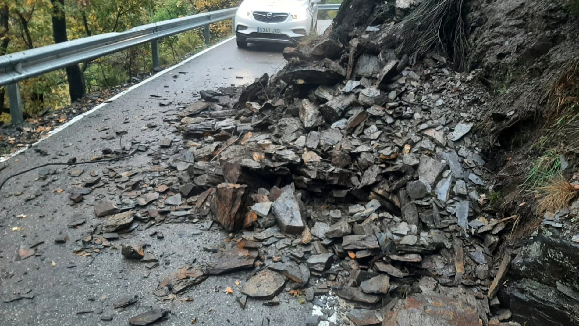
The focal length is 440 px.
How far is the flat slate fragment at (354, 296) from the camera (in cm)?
365.0
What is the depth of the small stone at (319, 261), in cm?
399.4
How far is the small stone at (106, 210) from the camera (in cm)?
476.2
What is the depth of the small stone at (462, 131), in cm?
528.9
